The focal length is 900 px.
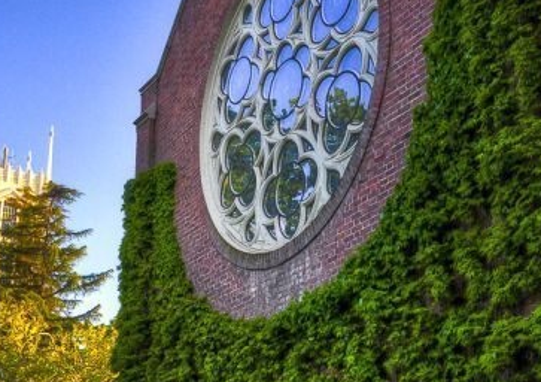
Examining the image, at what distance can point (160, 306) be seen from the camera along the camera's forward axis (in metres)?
15.5

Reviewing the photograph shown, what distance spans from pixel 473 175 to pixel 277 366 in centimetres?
411

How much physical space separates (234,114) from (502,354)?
25.5 ft

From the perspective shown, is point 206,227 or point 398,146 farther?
point 206,227

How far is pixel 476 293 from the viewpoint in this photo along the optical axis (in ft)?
29.4

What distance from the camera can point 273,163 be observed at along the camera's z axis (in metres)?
13.7

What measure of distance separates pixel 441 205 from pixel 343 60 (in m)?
3.59

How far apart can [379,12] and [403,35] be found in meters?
0.71

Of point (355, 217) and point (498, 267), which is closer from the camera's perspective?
point (498, 267)

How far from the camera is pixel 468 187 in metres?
9.30

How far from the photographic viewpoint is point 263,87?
47.3ft

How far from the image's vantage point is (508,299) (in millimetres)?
8496

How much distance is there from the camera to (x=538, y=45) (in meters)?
8.83

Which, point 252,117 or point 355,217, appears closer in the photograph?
point 355,217

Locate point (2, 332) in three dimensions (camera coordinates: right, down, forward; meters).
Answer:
(-7.74, 4.06, 25.99)

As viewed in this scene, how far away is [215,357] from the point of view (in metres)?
13.4

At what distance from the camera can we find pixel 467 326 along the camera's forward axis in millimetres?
8980

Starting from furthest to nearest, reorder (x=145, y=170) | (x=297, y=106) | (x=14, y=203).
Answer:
1. (x=14, y=203)
2. (x=145, y=170)
3. (x=297, y=106)

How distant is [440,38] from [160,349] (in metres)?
7.54

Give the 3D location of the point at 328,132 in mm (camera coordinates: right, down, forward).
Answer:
(807, -826, 12641)

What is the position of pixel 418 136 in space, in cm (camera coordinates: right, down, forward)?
(166, -62, 1026)

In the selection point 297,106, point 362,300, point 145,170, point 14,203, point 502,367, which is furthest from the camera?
point 14,203

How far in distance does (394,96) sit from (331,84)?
186 cm
